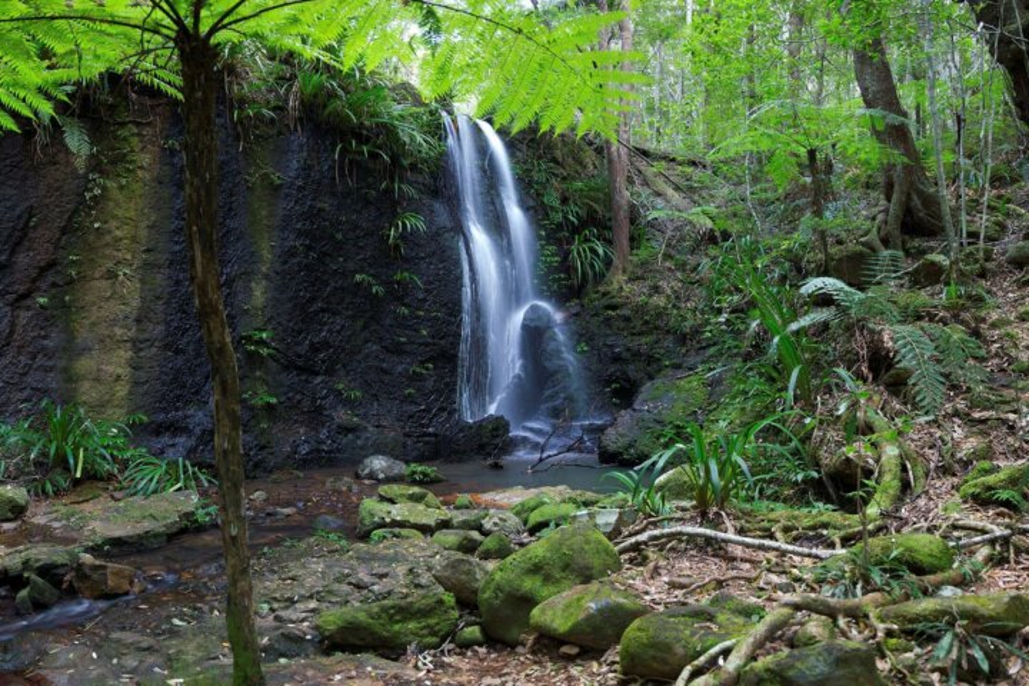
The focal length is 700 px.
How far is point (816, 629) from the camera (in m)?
2.307
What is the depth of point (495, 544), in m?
4.527
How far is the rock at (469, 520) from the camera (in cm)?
554.7
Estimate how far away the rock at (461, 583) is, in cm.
367.4
